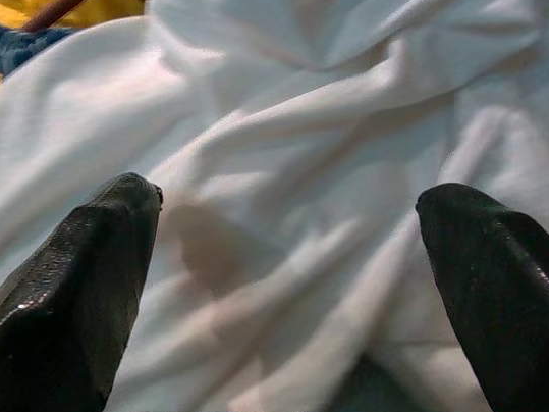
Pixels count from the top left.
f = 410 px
What's the camera's distance to the spot at pixel column 448, row 107?
That's 4.9in.
What's the camera's distance to the spot at pixel column 423, row 272?
That's 4.5in.
What's the camera's distance to the spot at pixel column 188, row 167?
That's 4.5in.
